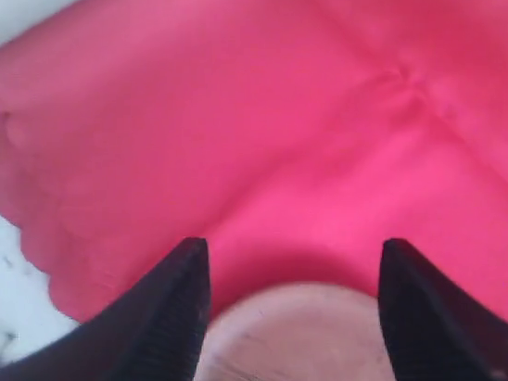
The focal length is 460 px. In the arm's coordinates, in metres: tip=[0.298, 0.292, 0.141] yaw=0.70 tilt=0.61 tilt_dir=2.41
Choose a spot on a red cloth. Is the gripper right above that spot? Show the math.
Red cloth: at (296, 102)
Going straight down, the gripper lands at: (315, 264)
Error right in the picture ≈ -0.013 m
Error up in the picture ≈ 0.105 m
Picture right, in the arm's axes = (cos(yaw), sin(yaw)) = (cos(0.70), sin(0.70)) = (0.765, 0.644)
Picture up, in the arm's axes = (-sin(yaw), cos(yaw)) = (-0.644, 0.765)
Move = error right × picture right + error up × picture up = -0.013 × (0.765, 0.644) + 0.105 × (-0.644, 0.765) = (-0.078, 0.072) m
Target = tip + move = (0.298, 0.292) + (-0.078, 0.072) = (0.220, 0.364) m
Length of the move = √((-0.078)² + 0.072²) = 0.106 m
Lined up (within 0.02 m)? 0.106 ≥ 0.02, so no
